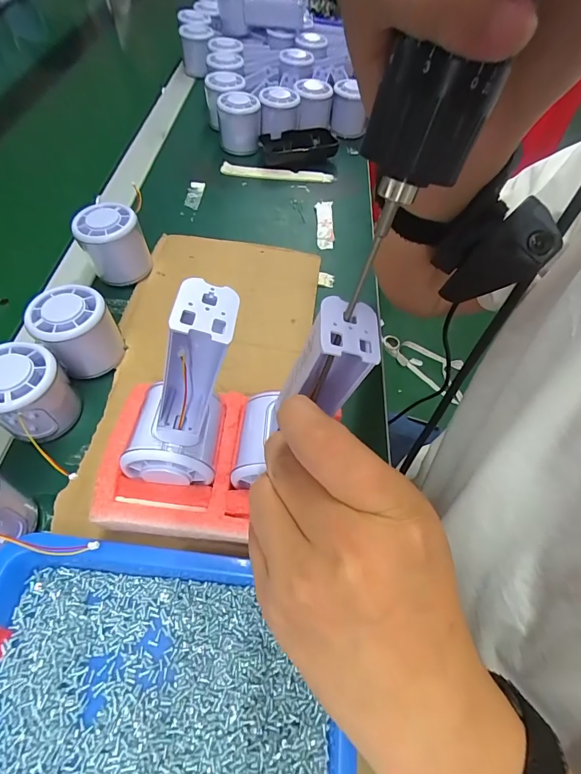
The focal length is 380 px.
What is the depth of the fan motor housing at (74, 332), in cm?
31.1
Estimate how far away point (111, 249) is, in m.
0.346
